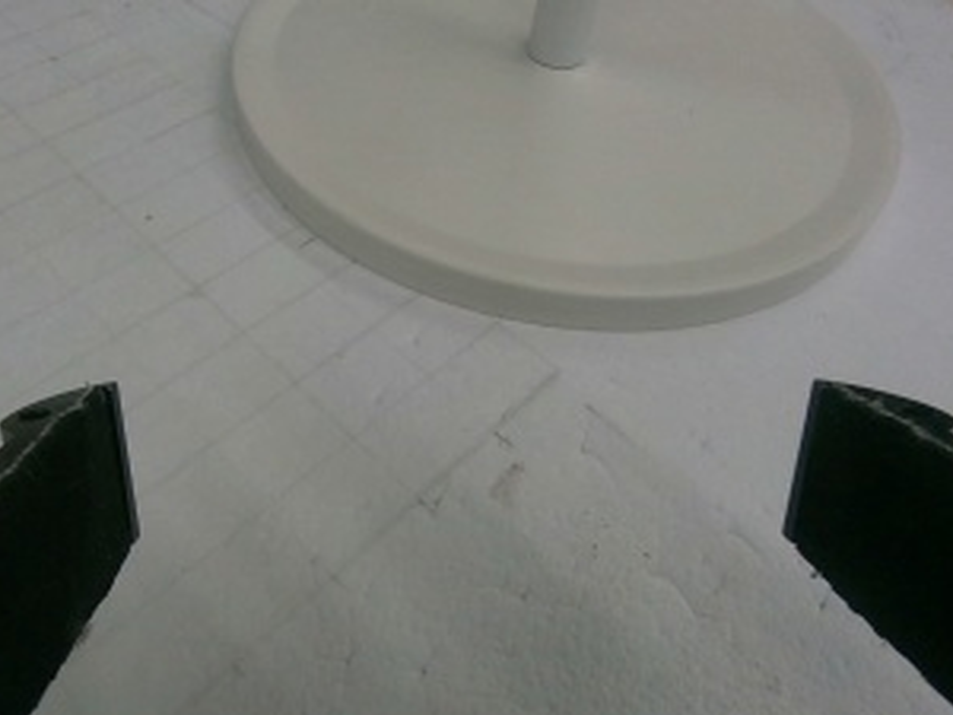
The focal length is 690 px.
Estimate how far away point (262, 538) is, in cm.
13.4
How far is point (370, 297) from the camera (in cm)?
17.2
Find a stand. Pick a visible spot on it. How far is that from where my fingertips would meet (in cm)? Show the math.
Where the fingertips would meet: pixel (438, 421), depth ≈ 11.2 cm
Stand: pixel (570, 157), depth ≈ 19.1 cm
Ahead = object depth - fingertip depth = 19.1 - 11.2 = 7.9 cm
Right of the fingertips ≈ 4.3 cm
Down from the fingertips ≈ -6.9 cm
Total distance = √(ahead² + right² + down²) = √(7.9² + 4.3² + (-6.9)²) = 11.3 cm
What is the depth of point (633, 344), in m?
0.167
